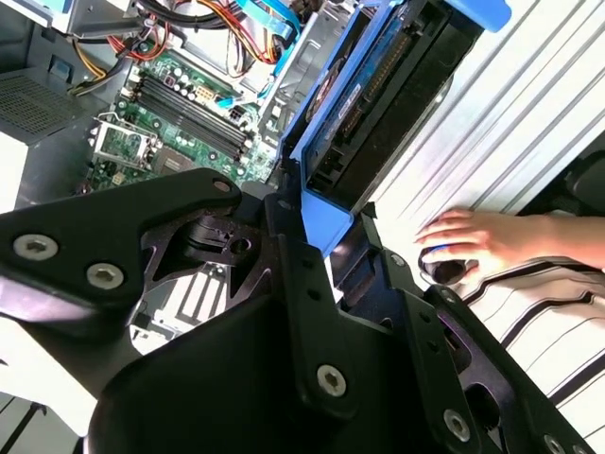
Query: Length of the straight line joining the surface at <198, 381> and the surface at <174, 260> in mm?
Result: 48
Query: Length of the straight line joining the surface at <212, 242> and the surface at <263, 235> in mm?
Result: 15
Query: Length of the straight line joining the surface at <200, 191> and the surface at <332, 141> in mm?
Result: 58
